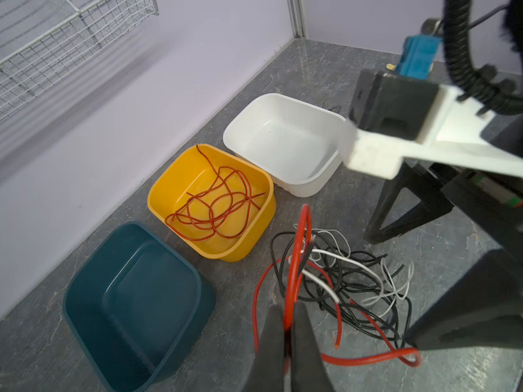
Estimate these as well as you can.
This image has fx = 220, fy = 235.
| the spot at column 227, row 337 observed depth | 34.2 centimetres |
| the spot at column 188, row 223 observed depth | 44.9 centimetres |
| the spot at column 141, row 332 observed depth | 39.0 centimetres |
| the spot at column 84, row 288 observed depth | 42.0 centimetres |
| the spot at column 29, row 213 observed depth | 50.1 centimetres |
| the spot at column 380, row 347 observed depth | 26.9 centimetres |
